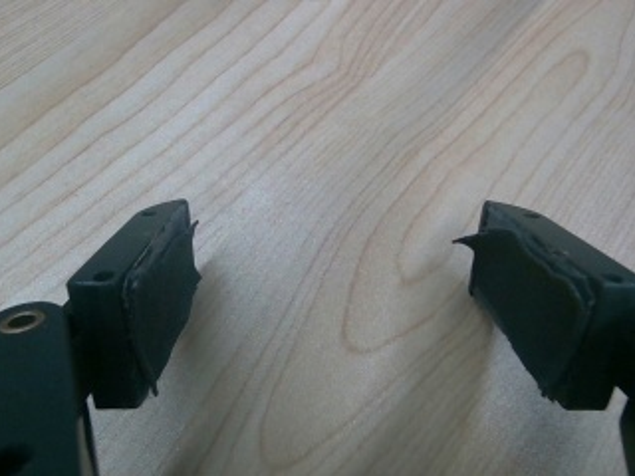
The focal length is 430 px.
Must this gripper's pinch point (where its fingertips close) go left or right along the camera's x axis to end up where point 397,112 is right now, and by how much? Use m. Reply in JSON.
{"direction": "right", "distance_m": 0.018}

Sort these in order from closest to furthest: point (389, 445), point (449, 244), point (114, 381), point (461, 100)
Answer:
point (114, 381) < point (389, 445) < point (449, 244) < point (461, 100)

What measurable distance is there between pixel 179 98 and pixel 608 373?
125 millimetres

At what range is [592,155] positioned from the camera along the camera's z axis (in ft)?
0.416

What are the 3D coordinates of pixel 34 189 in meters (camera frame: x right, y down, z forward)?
(-0.077, -0.013, 0.114)

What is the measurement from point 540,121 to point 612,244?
4.2 cm

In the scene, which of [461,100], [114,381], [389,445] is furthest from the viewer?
[461,100]

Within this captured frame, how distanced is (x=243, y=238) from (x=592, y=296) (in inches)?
2.97

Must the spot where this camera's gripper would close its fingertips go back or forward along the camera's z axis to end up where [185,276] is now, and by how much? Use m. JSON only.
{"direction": "back", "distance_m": 0.027}

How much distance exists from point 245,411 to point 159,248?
4.2 cm

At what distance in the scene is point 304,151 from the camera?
12.3cm

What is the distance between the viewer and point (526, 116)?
0.433 ft

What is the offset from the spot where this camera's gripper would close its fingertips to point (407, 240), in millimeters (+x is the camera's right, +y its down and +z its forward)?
(17, -1, 0)

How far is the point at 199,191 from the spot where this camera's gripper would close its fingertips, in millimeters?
41

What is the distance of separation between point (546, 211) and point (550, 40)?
68mm

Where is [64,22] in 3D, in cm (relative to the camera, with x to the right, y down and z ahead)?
(-8.6, -7.3, 14.2)

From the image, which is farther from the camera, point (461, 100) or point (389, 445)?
point (461, 100)

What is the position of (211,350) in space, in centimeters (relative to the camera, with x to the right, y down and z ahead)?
(-2.4, 2.6, 9.8)

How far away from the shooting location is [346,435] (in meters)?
0.092

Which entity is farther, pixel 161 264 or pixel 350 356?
pixel 350 356

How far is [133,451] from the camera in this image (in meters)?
0.088

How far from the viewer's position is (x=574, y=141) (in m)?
0.129

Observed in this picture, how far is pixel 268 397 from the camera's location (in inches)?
3.71

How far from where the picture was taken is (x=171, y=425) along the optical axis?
91 millimetres

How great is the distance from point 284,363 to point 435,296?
40 mm

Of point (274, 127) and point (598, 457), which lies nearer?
point (598, 457)

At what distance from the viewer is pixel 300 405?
9.4cm
